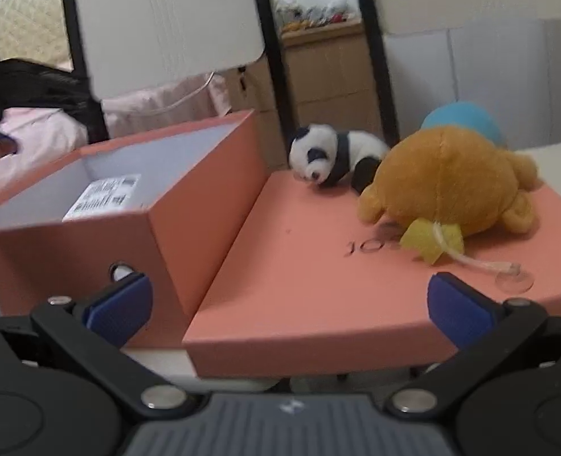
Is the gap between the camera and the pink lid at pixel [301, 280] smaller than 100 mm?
no
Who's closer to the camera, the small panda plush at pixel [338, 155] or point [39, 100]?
Point [39, 100] is nearer.
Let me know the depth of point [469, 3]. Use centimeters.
Maybe 46.7 cm.
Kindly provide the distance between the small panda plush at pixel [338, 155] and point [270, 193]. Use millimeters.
Straight line: 95 mm.
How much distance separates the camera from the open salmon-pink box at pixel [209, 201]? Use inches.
Maybe 14.0 in.
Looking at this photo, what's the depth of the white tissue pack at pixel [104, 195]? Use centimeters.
Close to 52.1 cm.
